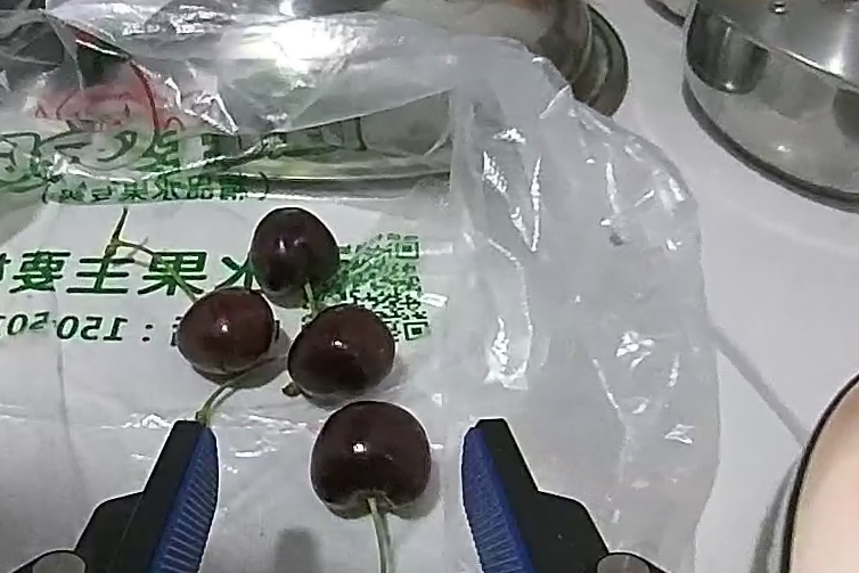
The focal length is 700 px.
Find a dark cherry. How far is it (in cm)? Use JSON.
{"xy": [370, 451], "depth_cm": 16.1}
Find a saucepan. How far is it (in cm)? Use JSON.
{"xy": [819, 81], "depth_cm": 23.4}
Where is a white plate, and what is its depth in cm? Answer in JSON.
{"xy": [851, 549], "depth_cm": 13.8}
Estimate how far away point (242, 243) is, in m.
0.25
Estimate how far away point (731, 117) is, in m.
0.28
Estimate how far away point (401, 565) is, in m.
0.16
